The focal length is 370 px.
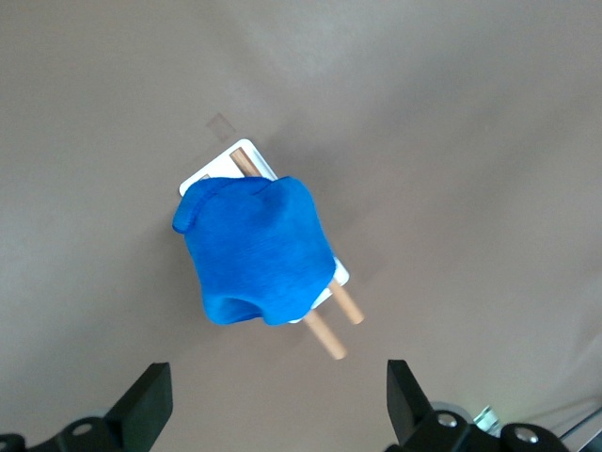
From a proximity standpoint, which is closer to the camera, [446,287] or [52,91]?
[52,91]

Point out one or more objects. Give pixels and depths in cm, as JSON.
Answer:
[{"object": "towel", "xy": [256, 250], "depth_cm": 30.2}]

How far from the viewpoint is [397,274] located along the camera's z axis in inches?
21.45

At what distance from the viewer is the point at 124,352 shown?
459mm

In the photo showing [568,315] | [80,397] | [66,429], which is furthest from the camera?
[568,315]

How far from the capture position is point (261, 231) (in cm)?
30.8

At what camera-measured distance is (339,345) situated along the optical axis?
0.39m

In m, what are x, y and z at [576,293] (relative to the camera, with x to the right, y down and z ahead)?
(0.491, 0.114, 0.652)

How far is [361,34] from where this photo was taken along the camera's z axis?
46.6cm

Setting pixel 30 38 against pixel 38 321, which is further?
pixel 38 321

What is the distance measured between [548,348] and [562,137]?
37.5 cm

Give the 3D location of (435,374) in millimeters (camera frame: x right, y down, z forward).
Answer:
(219, 239, 600)

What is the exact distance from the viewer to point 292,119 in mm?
462

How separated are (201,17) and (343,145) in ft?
0.74

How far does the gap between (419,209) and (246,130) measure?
0.27m

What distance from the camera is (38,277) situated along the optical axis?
0.42 meters

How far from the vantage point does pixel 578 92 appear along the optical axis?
57.2 centimetres
